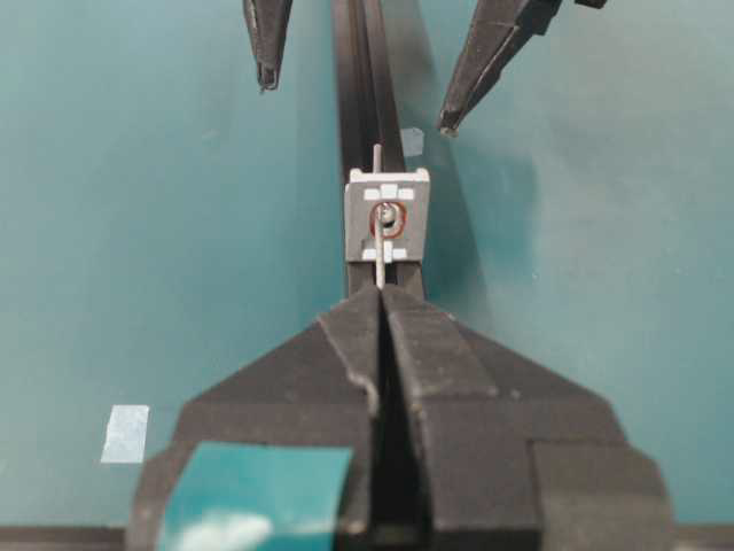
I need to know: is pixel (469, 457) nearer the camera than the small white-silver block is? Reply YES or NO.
YES

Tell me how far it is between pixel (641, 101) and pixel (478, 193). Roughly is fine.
0.10 m

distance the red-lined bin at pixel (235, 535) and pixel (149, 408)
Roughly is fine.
Not in this picture

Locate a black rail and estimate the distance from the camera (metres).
(365, 69), 0.25 m

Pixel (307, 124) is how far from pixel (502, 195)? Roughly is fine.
0.08 m

